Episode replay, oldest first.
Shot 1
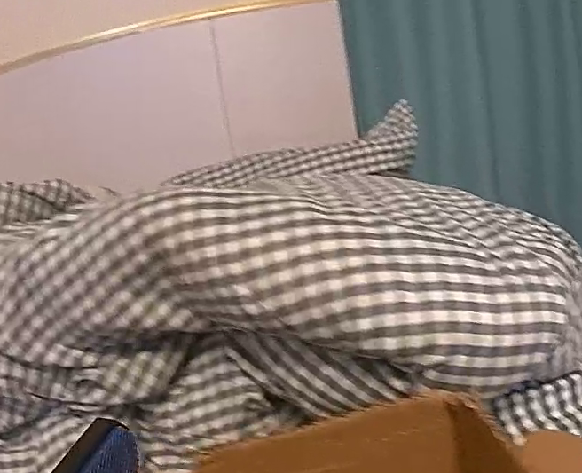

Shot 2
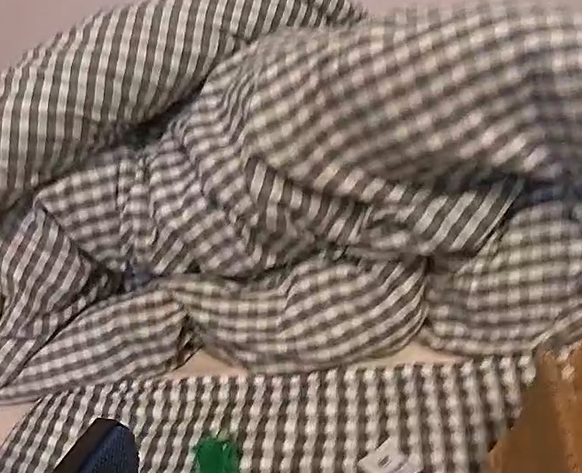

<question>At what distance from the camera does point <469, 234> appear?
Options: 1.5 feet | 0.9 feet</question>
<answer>1.5 feet</answer>
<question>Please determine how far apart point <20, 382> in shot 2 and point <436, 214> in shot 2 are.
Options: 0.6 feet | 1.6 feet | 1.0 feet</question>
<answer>1.6 feet</answer>
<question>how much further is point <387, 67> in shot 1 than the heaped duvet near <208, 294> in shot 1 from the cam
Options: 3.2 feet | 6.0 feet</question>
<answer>3.2 feet</answer>
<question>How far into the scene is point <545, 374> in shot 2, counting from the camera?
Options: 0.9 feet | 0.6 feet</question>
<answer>0.9 feet</answer>
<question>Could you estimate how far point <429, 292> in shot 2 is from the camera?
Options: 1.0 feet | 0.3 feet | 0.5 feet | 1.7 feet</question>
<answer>1.7 feet</answer>
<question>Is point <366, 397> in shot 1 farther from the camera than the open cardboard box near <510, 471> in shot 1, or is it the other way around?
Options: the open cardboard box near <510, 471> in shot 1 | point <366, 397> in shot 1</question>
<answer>point <366, 397> in shot 1</answer>
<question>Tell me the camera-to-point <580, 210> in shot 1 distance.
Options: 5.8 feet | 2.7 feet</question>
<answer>5.8 feet</answer>
